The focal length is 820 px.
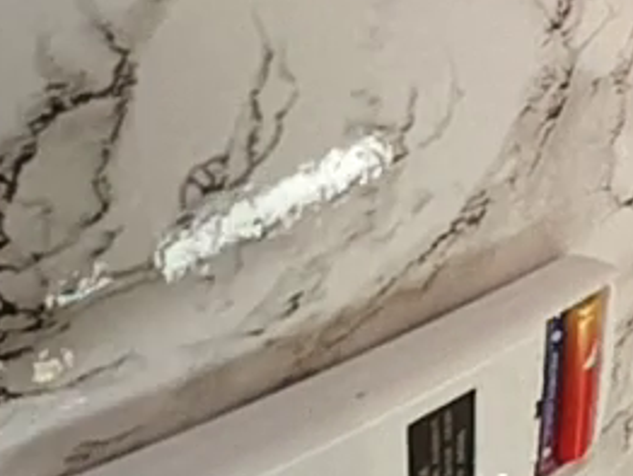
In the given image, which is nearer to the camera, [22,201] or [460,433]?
[22,201]

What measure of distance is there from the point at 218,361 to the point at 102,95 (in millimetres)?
49

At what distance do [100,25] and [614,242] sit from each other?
142 mm

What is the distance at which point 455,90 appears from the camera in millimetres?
149

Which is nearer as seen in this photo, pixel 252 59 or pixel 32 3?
pixel 32 3

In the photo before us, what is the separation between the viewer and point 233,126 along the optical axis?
0.123 m

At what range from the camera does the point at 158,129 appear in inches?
4.57

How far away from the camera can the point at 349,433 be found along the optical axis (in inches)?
5.21

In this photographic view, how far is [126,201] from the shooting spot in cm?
11.6

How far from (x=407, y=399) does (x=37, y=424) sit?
62 millimetres

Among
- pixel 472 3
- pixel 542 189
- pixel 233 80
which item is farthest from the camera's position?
pixel 542 189

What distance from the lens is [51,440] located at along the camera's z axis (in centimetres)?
12.0

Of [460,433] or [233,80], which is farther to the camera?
[460,433]

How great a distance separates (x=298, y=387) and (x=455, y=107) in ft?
0.193

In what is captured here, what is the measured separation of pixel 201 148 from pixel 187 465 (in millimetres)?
49

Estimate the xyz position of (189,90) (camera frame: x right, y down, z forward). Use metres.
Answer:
(-0.018, -0.022, 0.117)

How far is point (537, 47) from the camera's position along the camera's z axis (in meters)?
0.161

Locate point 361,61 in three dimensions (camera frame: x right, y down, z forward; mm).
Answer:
(8, -29, 135)

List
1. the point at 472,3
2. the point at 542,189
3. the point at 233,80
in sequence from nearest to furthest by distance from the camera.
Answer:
the point at 233,80 < the point at 472,3 < the point at 542,189

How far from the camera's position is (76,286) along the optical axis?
0.378ft

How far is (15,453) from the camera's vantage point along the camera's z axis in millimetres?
117

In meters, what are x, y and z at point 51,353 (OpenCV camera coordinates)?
(-0.039, 0.017, 0.116)
